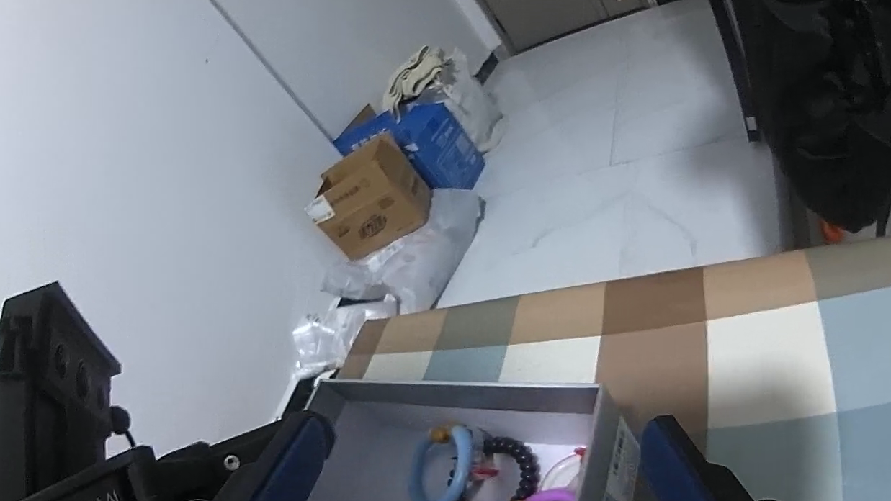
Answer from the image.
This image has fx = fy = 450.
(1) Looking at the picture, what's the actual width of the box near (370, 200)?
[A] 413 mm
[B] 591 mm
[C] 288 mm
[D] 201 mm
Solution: C
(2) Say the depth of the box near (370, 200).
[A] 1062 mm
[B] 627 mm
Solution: A
